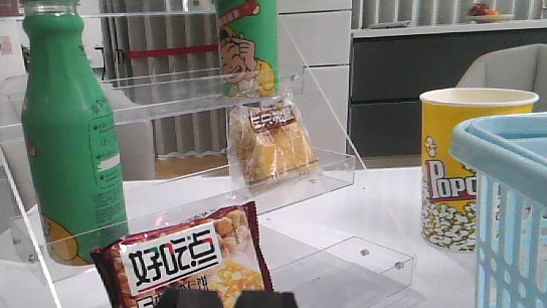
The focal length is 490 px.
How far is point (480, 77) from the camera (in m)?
1.605
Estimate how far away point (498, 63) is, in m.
1.589
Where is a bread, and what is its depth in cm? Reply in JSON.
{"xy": [272, 143], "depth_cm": 49.3}
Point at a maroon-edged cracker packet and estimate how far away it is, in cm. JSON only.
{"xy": [185, 272], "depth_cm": 37.2}
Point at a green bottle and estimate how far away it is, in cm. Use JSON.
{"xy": [72, 145], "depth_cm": 35.0}
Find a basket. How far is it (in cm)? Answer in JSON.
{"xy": [511, 246], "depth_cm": 33.8}
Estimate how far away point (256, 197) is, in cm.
47.7
